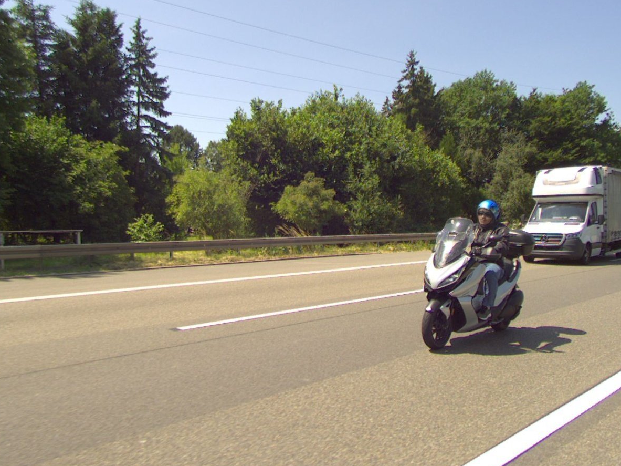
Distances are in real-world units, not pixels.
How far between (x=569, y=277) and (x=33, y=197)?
71.5 feet

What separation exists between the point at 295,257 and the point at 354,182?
983cm

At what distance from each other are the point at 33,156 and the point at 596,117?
54.6m

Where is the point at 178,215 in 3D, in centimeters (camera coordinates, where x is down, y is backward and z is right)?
(-64, -1914, -494)

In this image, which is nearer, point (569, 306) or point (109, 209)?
point (569, 306)

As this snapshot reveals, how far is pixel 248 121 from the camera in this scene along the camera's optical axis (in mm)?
29497

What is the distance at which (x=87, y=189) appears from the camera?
24.0m

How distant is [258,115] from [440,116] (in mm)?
43376

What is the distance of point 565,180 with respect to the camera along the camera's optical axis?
62.0 feet

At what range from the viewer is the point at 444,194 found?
117 feet

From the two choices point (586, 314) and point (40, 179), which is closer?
point (586, 314)

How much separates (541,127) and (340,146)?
113 ft

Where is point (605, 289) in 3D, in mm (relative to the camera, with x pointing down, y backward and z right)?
(1104, -11407, 6053)

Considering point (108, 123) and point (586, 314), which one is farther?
point (108, 123)

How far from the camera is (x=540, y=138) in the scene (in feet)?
180

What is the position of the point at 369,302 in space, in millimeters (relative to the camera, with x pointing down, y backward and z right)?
(1185, -9473, 1038)

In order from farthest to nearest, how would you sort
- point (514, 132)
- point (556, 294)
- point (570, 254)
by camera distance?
1. point (514, 132)
2. point (570, 254)
3. point (556, 294)

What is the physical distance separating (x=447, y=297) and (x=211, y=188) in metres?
14.6

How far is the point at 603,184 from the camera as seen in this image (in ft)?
60.7

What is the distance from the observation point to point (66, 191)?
2375cm

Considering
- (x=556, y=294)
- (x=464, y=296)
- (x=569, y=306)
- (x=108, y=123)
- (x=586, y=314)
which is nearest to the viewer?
(x=464, y=296)

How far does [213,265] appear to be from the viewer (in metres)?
16.1

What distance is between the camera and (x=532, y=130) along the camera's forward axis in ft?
186
